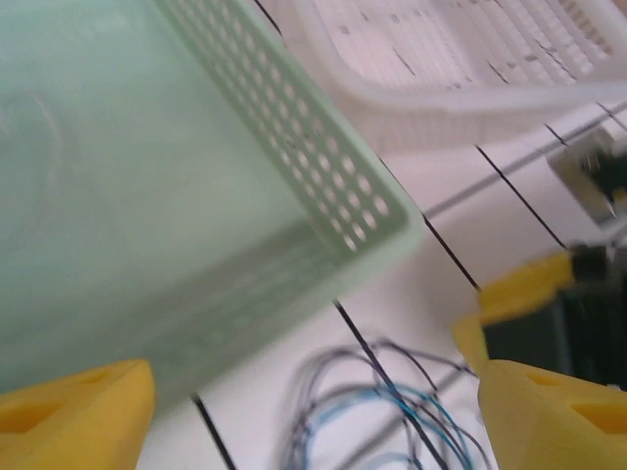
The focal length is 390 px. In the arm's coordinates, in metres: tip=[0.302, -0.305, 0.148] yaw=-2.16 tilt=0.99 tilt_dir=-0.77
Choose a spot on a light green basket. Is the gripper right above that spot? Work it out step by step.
Light green basket: at (192, 200)
Where the gripper would land: (251, 417)
Offset right in the image ~ -0.050 m
Offset up in the image ~ 0.130 m
Image right, in the arm's axes = (cos(yaw), sin(yaw)) = (cos(-2.16), sin(-2.16)) = (-0.556, -0.831)
Image up, in the arm's axes = (-sin(yaw), cos(yaw)) = (0.831, -0.556)
Move = offset right * image right + offset up * image up = -0.050 * (-0.556, -0.831) + 0.130 * (0.831, -0.556) = (0.136, -0.031) m
Goal = tip + move = (0.302, -0.305) + (0.136, -0.031) = (0.438, -0.336) m
Length of the move = sqrt(0.136**2 + (-0.031)**2) = 0.139 m
Lined up (within 0.02 m)? 0.139 >= 0.02, so no
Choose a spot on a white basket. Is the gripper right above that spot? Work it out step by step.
White basket: at (425, 73)
Where the gripper would land: (251, 417)
Offset right in the image ~ 0.141 m
Offset up in the image ~ 0.300 m
Image right, in the arm's axes = (cos(yaw), sin(yaw)) = (cos(-2.16), sin(-2.16)) = (-0.556, -0.831)
Image up, in the arm's axes = (-sin(yaw), cos(yaw)) = (0.831, -0.556)
Move = offset right * image right + offset up * image up = 0.141 * (-0.556, -0.831) + 0.300 * (0.831, -0.556) = (0.171, -0.284) m
Goal = tip + move = (0.302, -0.305) + (0.171, -0.284) = (0.473, -0.589) m
Length of the move = sqrt(0.171**2 + (-0.284)**2) = 0.332 m
Lined up (within 0.02 m)? 0.332 >= 0.02, so no
